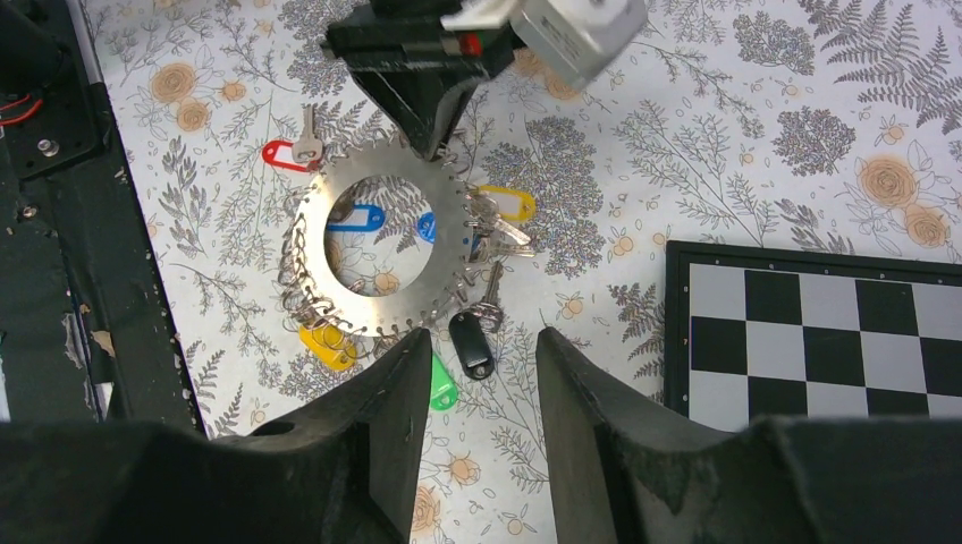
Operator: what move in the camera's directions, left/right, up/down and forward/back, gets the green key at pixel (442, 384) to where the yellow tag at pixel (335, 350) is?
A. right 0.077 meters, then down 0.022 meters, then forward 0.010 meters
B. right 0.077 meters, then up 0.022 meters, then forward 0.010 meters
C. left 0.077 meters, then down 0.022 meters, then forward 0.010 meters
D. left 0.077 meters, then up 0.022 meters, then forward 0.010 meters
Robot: D
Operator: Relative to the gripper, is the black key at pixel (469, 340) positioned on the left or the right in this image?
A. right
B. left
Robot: B
